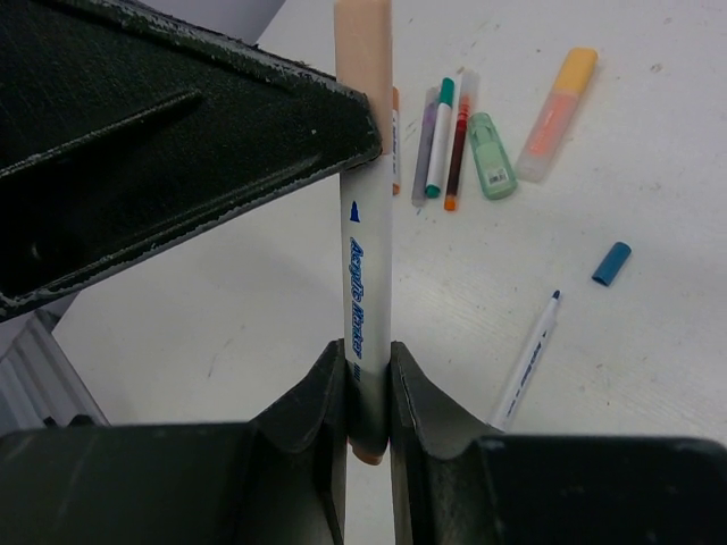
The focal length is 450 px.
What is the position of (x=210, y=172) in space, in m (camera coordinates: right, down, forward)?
(-0.032, -0.021, 0.087)

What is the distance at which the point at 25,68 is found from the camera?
78mm

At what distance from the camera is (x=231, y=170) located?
0.087 m

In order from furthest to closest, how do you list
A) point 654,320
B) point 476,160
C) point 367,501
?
point 476,160 → point 367,501 → point 654,320

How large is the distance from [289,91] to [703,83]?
373 millimetres

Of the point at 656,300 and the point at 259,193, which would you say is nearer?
the point at 259,193

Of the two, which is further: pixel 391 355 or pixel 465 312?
pixel 465 312

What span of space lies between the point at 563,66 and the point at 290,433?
39.0cm

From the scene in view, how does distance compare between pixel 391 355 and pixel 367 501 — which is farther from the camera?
pixel 367 501

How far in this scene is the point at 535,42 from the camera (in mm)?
401

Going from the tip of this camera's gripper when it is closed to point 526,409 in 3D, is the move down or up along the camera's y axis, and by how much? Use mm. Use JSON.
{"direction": "down", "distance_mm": 71}

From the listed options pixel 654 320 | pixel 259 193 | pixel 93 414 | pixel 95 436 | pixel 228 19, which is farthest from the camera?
pixel 228 19

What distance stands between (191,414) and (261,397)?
0.083 meters

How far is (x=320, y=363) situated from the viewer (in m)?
0.122

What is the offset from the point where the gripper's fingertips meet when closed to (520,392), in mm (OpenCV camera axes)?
(103, 59, 155)

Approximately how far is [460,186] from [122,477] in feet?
1.234

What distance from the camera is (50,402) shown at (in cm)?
51.1

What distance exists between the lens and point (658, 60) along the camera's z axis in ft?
1.137

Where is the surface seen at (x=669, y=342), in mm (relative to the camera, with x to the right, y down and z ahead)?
(189, 40, 282)

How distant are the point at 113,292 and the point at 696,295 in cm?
58.2

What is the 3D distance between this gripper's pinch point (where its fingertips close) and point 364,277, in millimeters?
46

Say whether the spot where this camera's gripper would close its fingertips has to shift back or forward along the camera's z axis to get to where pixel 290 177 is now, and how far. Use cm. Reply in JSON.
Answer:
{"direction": "back", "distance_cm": 6.1}

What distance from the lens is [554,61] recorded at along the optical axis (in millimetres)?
386

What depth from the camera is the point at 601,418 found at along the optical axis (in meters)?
0.284

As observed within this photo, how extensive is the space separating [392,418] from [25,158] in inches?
3.77

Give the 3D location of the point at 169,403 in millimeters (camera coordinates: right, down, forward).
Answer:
(-202, 123, 441)

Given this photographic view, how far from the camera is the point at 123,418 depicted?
0.462m
